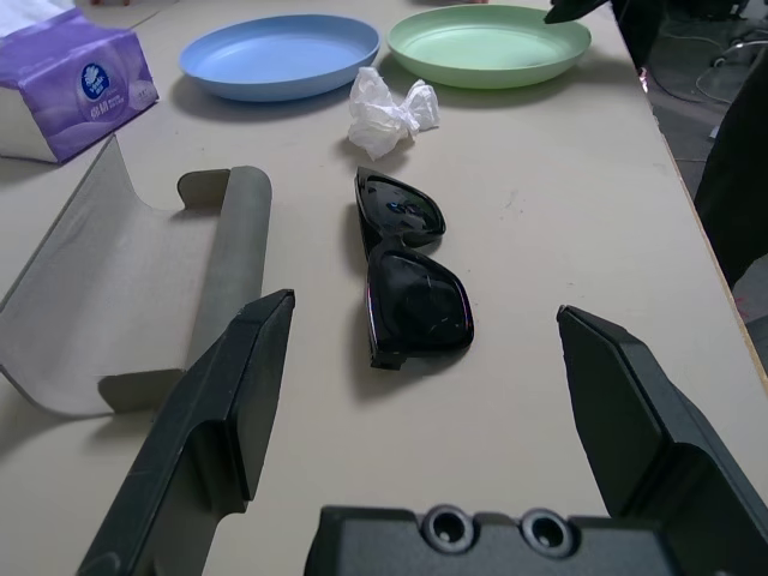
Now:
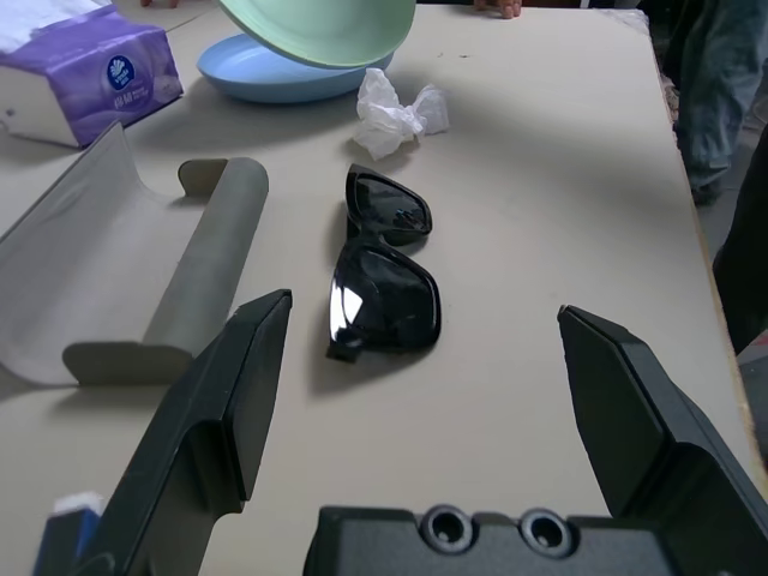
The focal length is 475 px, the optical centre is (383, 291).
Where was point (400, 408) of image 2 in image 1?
[447, 410]
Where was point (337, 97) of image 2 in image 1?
[327, 93]
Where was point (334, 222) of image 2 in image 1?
[346, 225]
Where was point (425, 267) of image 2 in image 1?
[448, 267]
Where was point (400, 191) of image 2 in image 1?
[408, 192]
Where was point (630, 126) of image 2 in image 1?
[614, 112]
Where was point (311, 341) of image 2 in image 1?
[347, 348]
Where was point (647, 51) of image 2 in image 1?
[616, 35]
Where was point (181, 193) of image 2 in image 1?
[181, 207]
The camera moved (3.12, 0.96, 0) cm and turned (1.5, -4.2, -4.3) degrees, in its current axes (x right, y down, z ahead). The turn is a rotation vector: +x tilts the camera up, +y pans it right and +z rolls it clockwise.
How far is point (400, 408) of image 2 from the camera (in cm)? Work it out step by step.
Same point in image 1: (447, 410)
Lens distortion: small
Corrected for the turn = (447, 410) rotated by (-1.5, 4.2, 4.3) degrees = (474, 431)
Parallax in x = 474 - 400 = 74 px
Pixels from centre = 474 - 383 = 91 px
Depth = (focal length * move right - pixels from centre * move ahead) / parallax = (475 * 3.12 - 91 * 0) / 74 = (1482 - 0) / 74 = 1482 / 74 = 20.0 cm
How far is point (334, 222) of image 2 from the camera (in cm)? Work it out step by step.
Same point in image 1: (346, 225)
Lens distortion: small
Corrected for the turn = (346, 225) rotated by (-1.5, 4.2, 4.3) degrees = (385, 237)
Parallax in x = 385 - 334 = 51 px
Pixels from centre = 385 - 383 = 2 px
Depth = (focal length * move right - pixels from centre * move ahead) / parallax = (475 * 3.12 - 2 * 0) / 51 = (1482 - 0) / 51 = 1482 / 51 = 29.1 cm
